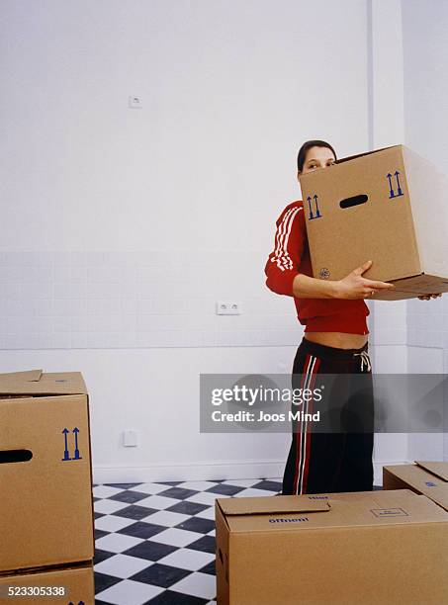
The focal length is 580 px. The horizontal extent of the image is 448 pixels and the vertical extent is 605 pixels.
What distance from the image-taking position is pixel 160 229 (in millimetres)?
3240

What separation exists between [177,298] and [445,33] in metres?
1.96

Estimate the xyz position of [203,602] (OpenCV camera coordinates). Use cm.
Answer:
(-6, 93, 180)

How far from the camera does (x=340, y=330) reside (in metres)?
1.67

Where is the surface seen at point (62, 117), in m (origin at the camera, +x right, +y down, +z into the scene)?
(-0.88, -1.02, 3.18)

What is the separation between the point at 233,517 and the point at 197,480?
80.0 inches

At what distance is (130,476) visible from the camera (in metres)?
3.17

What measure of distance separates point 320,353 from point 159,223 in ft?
5.89

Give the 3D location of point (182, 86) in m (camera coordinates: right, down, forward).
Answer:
(-0.23, -1.22, 3.27)

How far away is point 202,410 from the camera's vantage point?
3.26 meters

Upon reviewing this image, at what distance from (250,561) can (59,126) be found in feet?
8.79

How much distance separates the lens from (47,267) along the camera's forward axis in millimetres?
3154

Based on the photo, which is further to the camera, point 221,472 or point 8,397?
point 221,472

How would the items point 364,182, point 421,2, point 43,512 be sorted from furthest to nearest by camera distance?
point 421,2 > point 364,182 > point 43,512

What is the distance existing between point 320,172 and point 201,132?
1.91 metres

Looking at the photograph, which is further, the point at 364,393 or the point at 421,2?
the point at 421,2

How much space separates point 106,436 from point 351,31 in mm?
2717

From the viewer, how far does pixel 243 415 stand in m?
3.27

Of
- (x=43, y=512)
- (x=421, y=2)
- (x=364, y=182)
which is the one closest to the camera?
(x=43, y=512)

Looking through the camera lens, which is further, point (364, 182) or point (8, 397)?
point (364, 182)

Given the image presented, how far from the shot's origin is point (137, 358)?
321 cm

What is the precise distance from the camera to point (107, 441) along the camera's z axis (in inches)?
125

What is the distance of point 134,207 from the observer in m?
3.22
